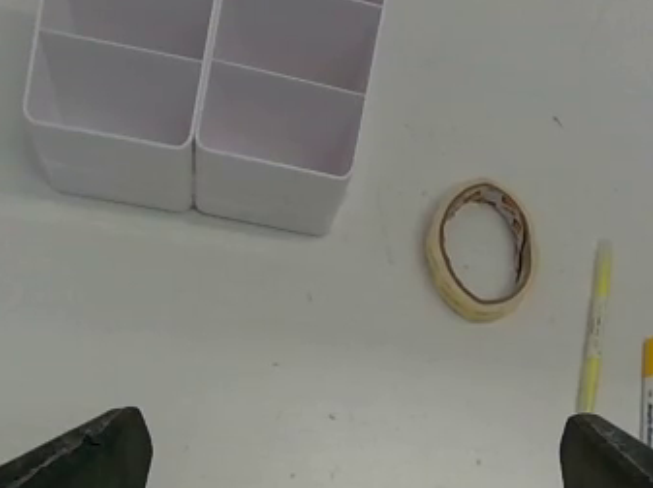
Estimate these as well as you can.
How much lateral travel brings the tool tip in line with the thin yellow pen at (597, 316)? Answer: Right by 16 cm.
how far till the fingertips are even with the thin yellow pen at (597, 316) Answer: 27 cm.
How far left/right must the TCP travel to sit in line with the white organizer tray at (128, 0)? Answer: Left by 15 cm.
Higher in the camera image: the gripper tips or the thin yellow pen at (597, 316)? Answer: The thin yellow pen at (597, 316).
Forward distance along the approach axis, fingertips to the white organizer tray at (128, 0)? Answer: 37 cm.
